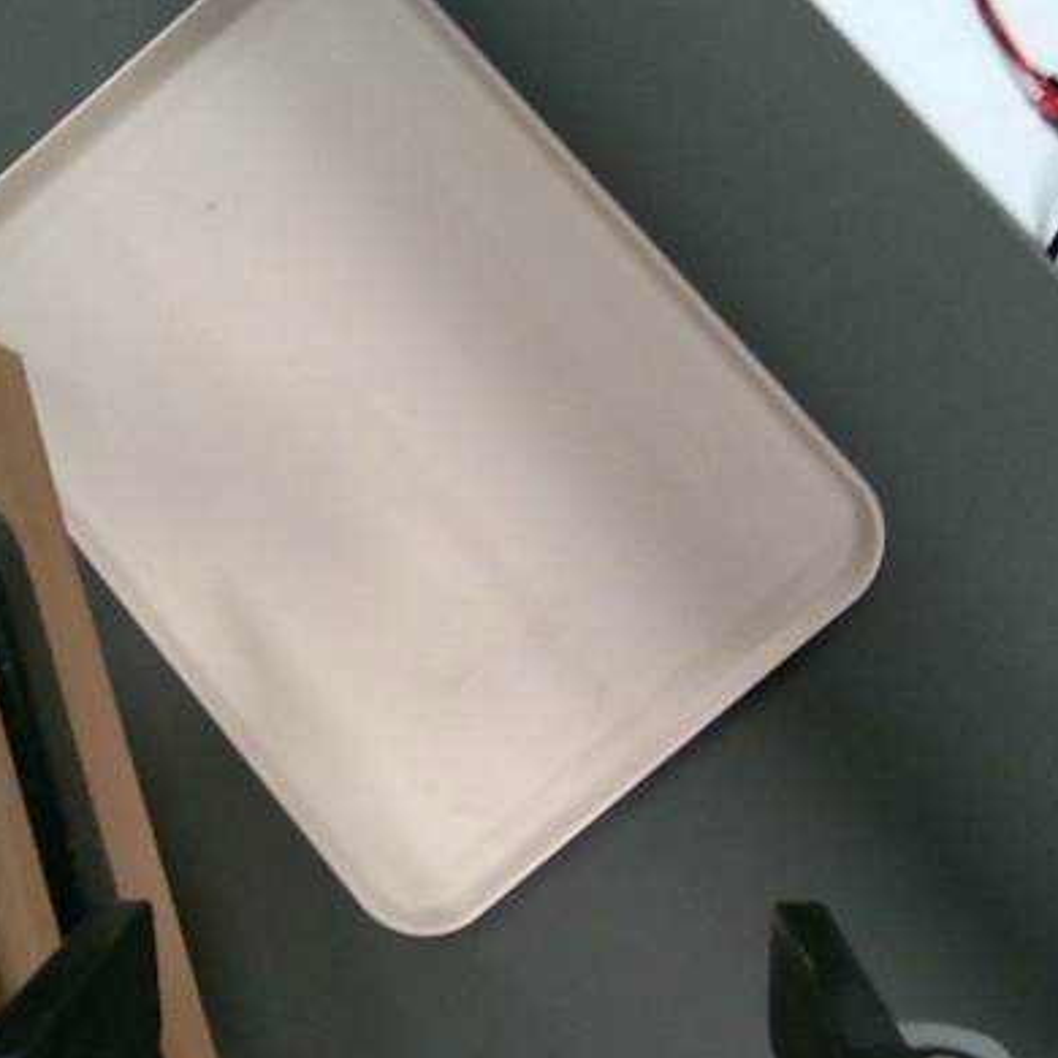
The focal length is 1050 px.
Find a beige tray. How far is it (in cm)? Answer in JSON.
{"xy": [429, 473], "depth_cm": 45.3}
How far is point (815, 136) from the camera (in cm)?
44.9
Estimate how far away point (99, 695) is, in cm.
26.0
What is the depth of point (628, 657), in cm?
44.3
